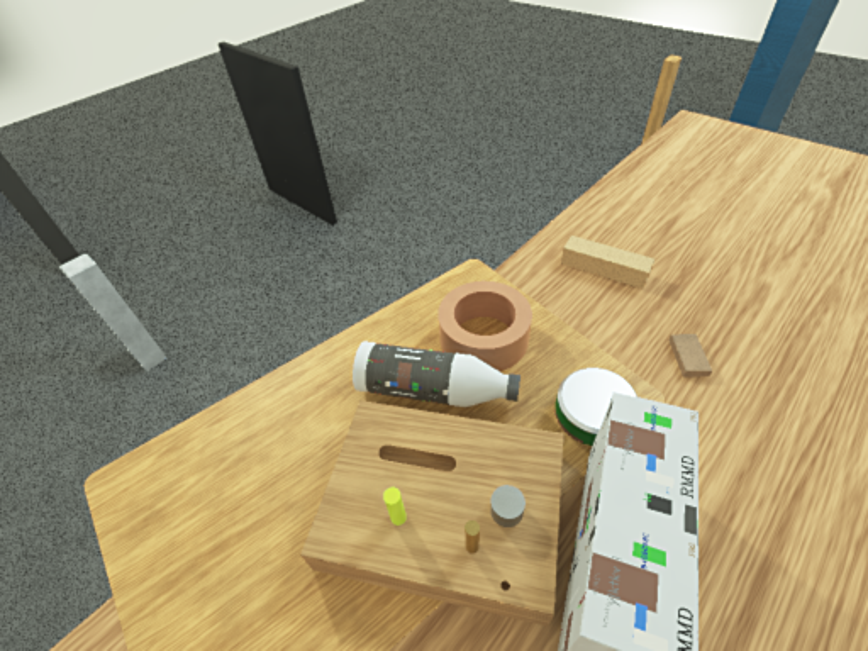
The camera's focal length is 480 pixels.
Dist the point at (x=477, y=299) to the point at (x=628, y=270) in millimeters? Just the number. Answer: 218
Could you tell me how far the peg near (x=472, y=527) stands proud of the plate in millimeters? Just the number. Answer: 44
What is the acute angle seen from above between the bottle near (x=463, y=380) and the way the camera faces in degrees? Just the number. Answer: 74
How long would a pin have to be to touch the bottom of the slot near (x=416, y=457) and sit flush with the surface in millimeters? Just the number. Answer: 16
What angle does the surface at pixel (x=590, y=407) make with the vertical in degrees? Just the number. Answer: 90
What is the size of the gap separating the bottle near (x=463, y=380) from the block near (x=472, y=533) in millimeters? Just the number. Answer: 25
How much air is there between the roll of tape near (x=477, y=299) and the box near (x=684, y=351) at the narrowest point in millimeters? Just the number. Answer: 174
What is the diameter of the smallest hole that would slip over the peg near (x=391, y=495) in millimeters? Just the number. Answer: 14
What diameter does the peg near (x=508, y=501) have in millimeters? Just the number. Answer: 29
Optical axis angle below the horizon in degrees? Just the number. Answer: 47
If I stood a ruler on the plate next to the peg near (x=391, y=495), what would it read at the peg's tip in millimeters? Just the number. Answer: 47
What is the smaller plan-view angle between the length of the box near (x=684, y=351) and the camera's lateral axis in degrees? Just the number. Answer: 88
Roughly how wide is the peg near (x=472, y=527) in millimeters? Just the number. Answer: 12
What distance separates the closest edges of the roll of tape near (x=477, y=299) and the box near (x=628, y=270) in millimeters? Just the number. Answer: 130
